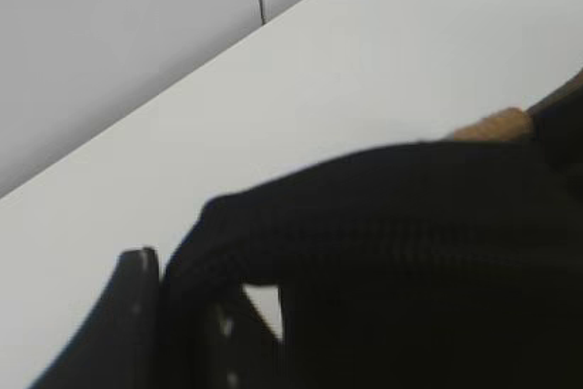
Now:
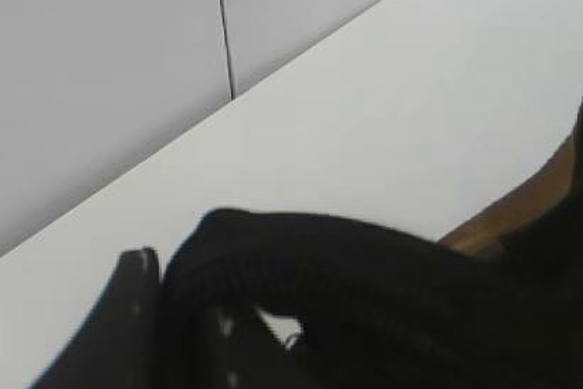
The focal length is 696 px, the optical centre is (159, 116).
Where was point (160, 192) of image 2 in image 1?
[188, 115]
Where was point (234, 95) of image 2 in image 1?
[265, 19]
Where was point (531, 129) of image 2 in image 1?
[571, 49]
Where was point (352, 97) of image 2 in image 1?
[385, 20]
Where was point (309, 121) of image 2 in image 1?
[340, 44]
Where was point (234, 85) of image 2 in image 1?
[265, 7]
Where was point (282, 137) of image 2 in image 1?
[312, 60]
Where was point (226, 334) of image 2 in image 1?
on the gripper
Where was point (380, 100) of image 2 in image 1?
[414, 22]
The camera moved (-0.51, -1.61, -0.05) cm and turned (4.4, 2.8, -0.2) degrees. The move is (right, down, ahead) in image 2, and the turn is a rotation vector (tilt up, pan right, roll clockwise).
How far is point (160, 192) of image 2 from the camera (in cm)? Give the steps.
Match in image 1: (188, 115)
Lens distortion: small
With the camera's turn undone = (188, 115) rotated by (-4.4, -2.8, 0.2) degrees = (154, 169)
Shift in y = 169 - 192 = -23 px
Pixels from centre = 169 - 116 = 53 px
Depth = (focal length · move down - pixels from centre · move ahead) / shift = (696 · (-1.61) - 53 · (-0.05)) / (-23) = (-1120.56 - (-2.65)) / (-23) = -1117.91 / (-23) = 48.6 cm
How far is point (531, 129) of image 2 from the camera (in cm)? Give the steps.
Match in image 1: (571, 49)
Lens distortion: small
With the camera's turn undone = (571, 49) rotated by (-4.4, -2.8, 0.2) degrees = (525, 105)
Shift in y = 105 - 129 = -24 px
Pixels from centre = 105 - 116 = -11 px
Depth = (focal length · move down - pixels from centre · move ahead) / shift = (696 · (-1.61) - (-11) · (-0.05)) / (-24) = (-1120.56 - 0.55) / (-24) = -1121.11 / (-24) = 46.7 cm
